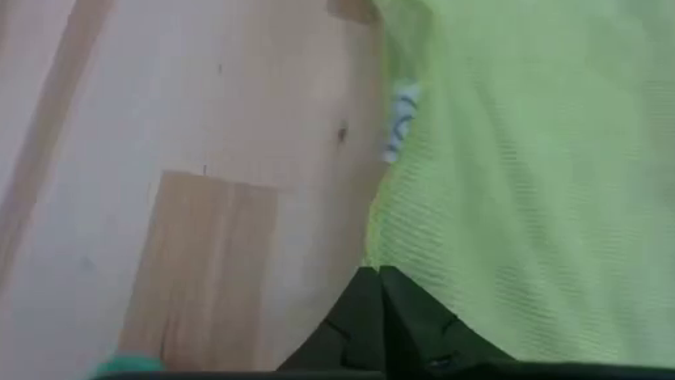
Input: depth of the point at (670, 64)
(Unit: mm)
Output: 190 mm.
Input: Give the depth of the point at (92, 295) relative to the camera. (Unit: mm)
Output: 120 mm.
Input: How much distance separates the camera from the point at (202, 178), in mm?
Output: 137 mm.
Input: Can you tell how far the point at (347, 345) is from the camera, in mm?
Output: 65 mm.
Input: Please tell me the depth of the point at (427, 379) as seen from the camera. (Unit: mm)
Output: 62 mm.
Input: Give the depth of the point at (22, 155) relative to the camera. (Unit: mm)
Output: 129 mm.
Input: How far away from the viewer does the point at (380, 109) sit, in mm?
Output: 158 mm.
